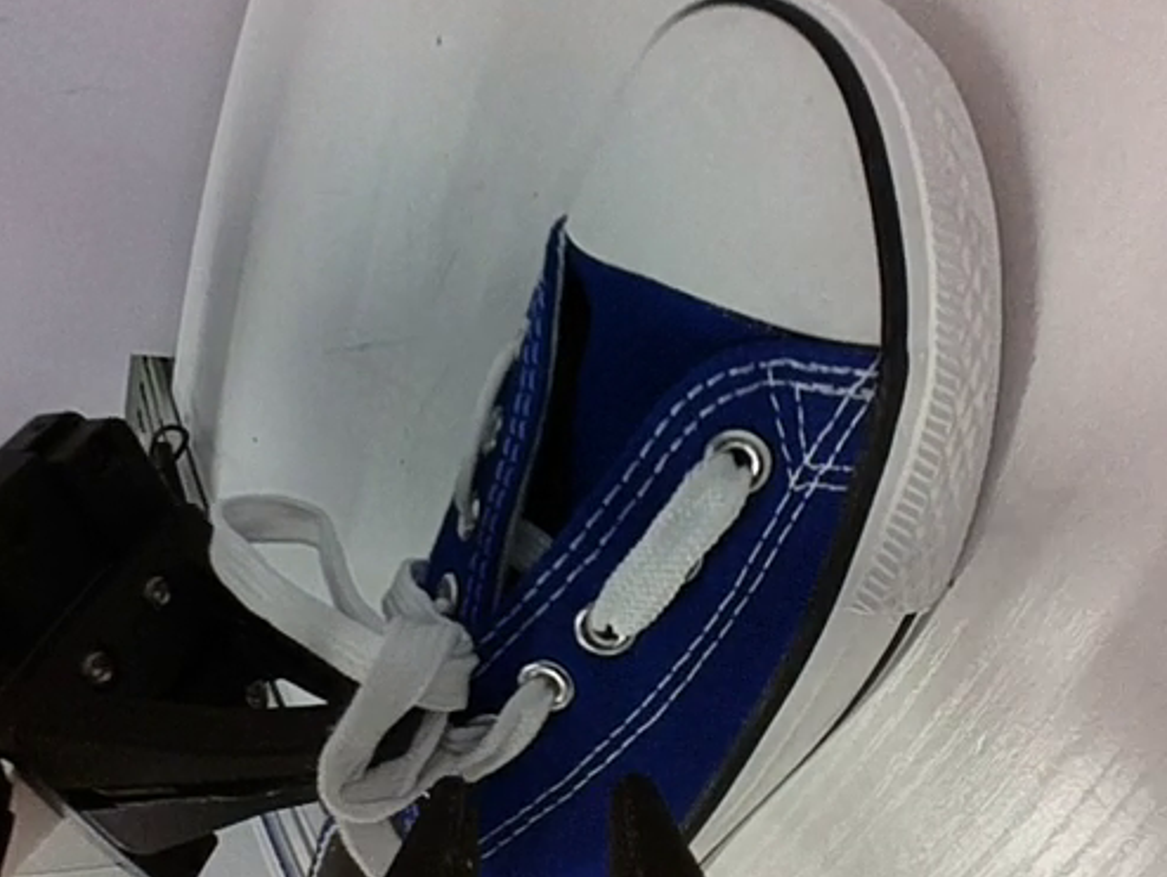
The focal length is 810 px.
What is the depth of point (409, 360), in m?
0.281
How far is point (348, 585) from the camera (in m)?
0.152
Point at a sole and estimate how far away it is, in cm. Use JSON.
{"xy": [901, 568], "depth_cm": 11.1}
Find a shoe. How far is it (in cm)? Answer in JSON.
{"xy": [721, 473], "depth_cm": 11.2}
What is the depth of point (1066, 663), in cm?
10.5
